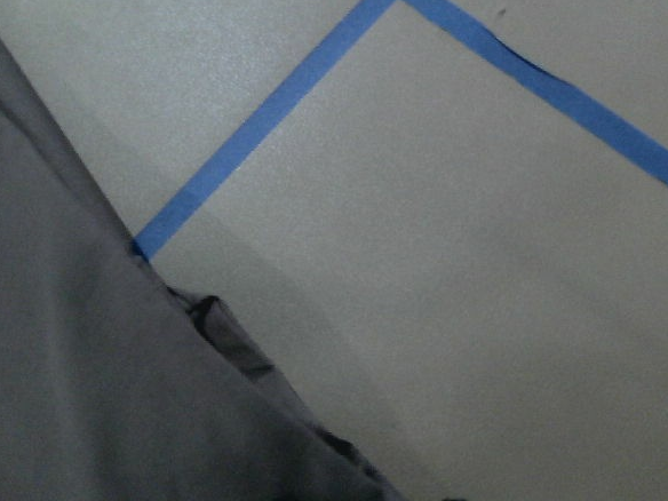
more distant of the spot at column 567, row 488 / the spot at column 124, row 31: the spot at column 124, row 31
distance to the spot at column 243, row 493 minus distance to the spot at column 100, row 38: -49 mm
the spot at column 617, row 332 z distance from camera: 155 mm
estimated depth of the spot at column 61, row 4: 214 mm
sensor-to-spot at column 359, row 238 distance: 173 mm
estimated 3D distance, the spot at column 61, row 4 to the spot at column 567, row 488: 253 mm
